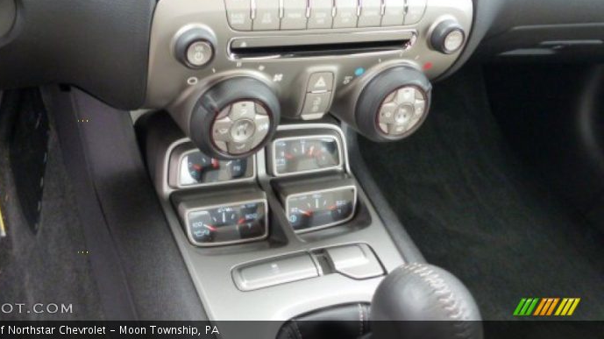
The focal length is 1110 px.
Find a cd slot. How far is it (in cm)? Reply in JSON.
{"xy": [318, 45], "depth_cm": 79.2}
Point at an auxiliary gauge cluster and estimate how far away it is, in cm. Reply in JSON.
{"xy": [260, 186], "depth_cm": 87.7}
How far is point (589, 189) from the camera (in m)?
1.179
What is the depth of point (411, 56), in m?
0.841
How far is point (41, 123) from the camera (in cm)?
95.0
